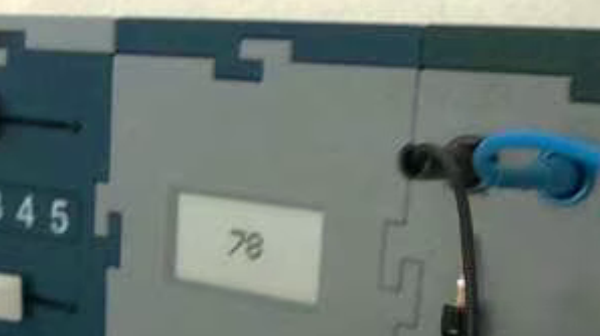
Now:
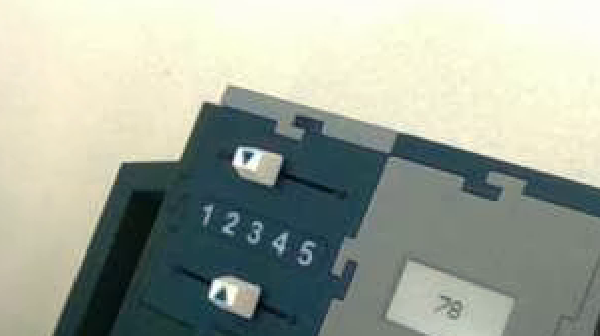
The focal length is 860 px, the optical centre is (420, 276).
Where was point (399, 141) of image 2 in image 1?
[120, 31]
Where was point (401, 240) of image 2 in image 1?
[162, 169]
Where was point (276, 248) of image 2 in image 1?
[24, 219]
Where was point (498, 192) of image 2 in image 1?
[258, 67]
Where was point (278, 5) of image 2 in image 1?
out of view
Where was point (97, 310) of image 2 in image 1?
out of view
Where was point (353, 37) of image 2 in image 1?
out of view
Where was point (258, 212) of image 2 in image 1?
out of view
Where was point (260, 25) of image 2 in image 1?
out of view
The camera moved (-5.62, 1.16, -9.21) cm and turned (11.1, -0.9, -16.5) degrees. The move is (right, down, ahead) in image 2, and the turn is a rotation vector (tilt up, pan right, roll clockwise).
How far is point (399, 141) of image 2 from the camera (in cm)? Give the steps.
Same point in image 1: (120, 31)
Lens distortion: small
With the camera's turn undone = (120, 31) rotated by (-11.1, 0.9, 16.5) degrees = (202, 134)
Parallax in x = 202 - 399 = -197 px
Pixels from centre = 202 - 420 = -218 px
Depth = (focal length * move right - pixels from centre * move ahead) / parallax = (860 * (-5.62) - (-218) * (-9.21)) / (-197) = (-4833.2 - 2007.78) / (-197) = -6840.98 / (-197) = 34.7 cm
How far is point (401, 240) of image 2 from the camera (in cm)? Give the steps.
Same point in image 1: (162, 169)
Lens distortion: small
With the camera's turn undone = (162, 169) rotated by (-11.1, 0.9, 16.5) degrees = (196, 268)
Parallax in x = 196 - 401 = -205 px
Pixels from centre = 196 - 420 = -224 px
Depth = (focal length * move right - pixels from centre * move ahead) / parallax = (860 * (-5.62) - (-224) * (-9.21)) / (-205) = (-4833.2 - 2063.04) / (-205) = -6896.24 / (-205) = 33.6 cm
